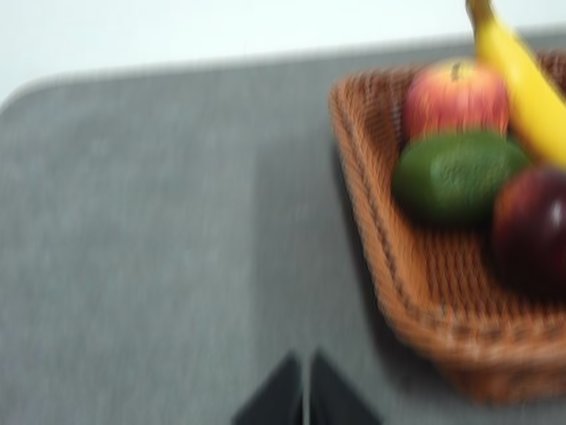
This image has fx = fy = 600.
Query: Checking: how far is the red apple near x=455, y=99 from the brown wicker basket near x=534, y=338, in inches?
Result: ~8 inches
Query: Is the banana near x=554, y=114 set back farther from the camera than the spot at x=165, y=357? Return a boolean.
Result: true
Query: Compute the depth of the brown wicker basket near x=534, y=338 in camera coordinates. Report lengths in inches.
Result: ~8 inches
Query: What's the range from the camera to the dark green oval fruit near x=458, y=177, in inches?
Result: ~13 inches
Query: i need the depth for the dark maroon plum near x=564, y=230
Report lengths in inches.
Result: ~10 inches
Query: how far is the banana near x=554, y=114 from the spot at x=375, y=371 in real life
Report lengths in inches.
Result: ~8 inches
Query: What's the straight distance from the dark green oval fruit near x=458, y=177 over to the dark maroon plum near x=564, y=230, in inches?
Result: ~3 inches
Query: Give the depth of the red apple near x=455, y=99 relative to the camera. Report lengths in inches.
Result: ~14 inches
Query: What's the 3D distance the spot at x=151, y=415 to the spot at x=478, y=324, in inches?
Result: ~6 inches
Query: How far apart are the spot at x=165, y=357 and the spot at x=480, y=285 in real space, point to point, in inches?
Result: ~6 inches
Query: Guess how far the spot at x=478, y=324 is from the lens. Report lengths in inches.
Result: ~8 inches
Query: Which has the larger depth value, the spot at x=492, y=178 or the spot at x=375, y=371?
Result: the spot at x=492, y=178
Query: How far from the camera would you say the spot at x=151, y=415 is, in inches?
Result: ~10 inches
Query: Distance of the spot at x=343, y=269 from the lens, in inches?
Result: ~13 inches
